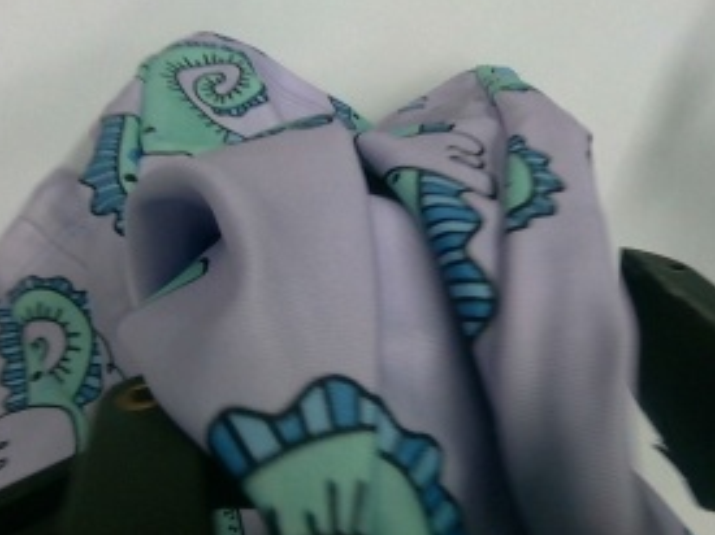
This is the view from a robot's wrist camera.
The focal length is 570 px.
[request] Estimate the distance between the camera and point (198, 419).
1. 0.135 m
2. 0.070 m
[reply] 2
[request] How far is point (297, 177) from where the picture was taken?
1. 0.052 m
2. 0.086 m
3. 0.032 m
[reply] 2
[request] Please report the distance between the lens and point (451, 468).
1. 0.075 m
2. 0.134 m
3. 0.041 m
4. 0.242 m
[reply] 1
[request] i need the depth for point (412, 466)
1. 0.072 m
2. 0.036 m
3. 0.009 m
4. 0.018 m
[reply] 1
[request] Give the 3D distance separating point (487, 9) and point (297, 177).
1. 0.427 m
2. 0.207 m
[reply] 2
[request] Less than 0.05 m between the lens and point (258, 237)?
1. No
2. Yes
[reply] 1
[request] Point (487, 9) and point (443, 458): which is further from the camera?
1. point (487, 9)
2. point (443, 458)
[reply] 1
